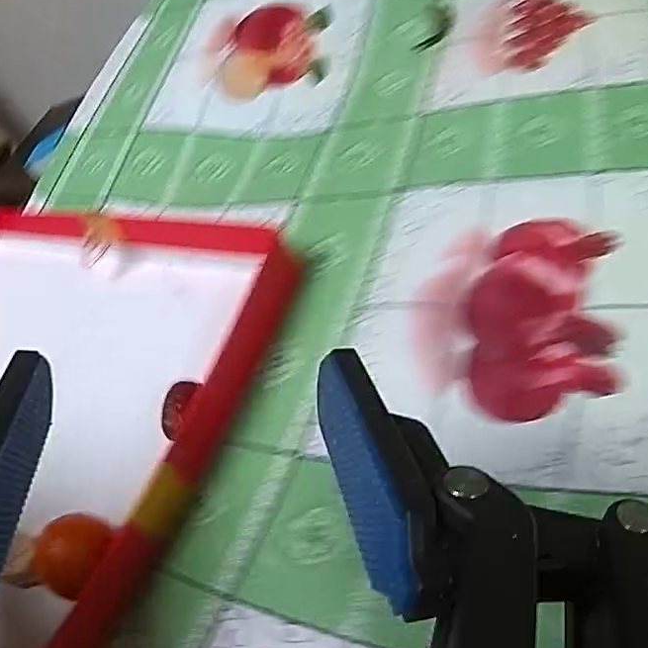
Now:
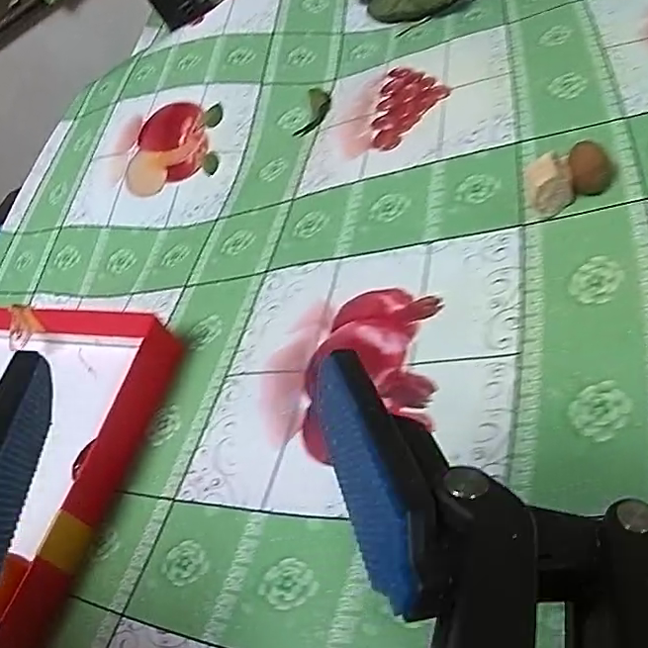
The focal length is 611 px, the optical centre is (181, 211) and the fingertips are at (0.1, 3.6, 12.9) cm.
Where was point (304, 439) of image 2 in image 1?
[470, 388]
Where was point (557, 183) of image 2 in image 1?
out of view
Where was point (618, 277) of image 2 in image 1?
out of view
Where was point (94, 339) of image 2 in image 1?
[187, 255]
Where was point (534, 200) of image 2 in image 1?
out of view
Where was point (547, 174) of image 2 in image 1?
out of view
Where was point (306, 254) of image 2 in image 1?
[448, 173]
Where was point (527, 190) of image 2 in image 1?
out of view
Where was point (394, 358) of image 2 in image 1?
[566, 300]
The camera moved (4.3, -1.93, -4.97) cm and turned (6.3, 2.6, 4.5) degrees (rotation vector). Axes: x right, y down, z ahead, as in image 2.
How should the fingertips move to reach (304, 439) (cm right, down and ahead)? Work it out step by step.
In image 1: (470, 388)
Lens distortion: too large to triangulate
Depth by eye ≈ 22.9 cm
Right of the camera ≈ 4.9 cm
Down from the camera ≈ 9.1 cm
From the fingertips = (right, down, depth) - fingertips = (4.9, 9.1, 22.9) - (0.1, 3.6, 12.9) = (4.8, 5.5, 10.0) cm
Would the fingertips close on that exact spot? no
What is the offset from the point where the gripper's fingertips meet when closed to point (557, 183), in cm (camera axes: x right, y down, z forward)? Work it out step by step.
In image 1: out of view, so can't triangulate
Depth by eye ≈ 21.7 cm
Right of the camera ≈ 15.5 cm
Down from the camera ≈ -1.1 cm
From the fingertips = (right, down, depth) - fingertips = (15.5, -1.1, 21.7) - (0.1, 3.6, 12.9) = (15.4, -4.7, 8.8) cm
Would the fingertips close on that exact spot? no
